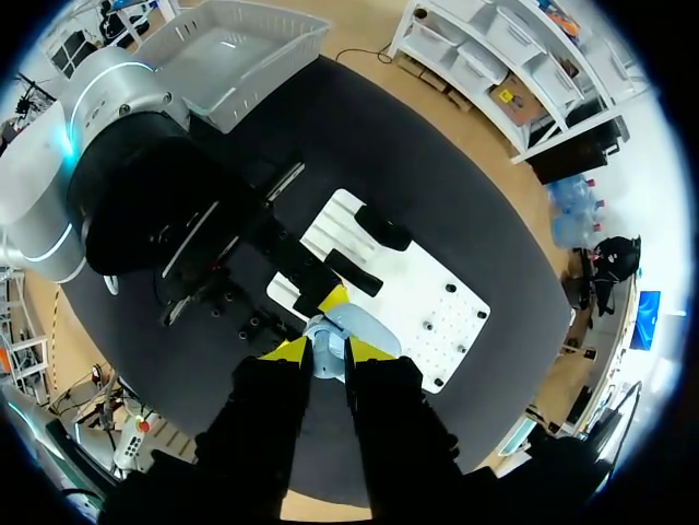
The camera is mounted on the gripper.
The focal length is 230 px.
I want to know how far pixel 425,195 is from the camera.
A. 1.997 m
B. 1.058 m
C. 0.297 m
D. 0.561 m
C.

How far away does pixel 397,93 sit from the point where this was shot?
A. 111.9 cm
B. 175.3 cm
A.

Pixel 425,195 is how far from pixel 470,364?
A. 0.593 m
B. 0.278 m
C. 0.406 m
B.

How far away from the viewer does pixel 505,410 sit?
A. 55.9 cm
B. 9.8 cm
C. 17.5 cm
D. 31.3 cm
D.

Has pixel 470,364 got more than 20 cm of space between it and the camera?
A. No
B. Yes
B.

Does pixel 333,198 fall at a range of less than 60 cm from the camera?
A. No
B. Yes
B.

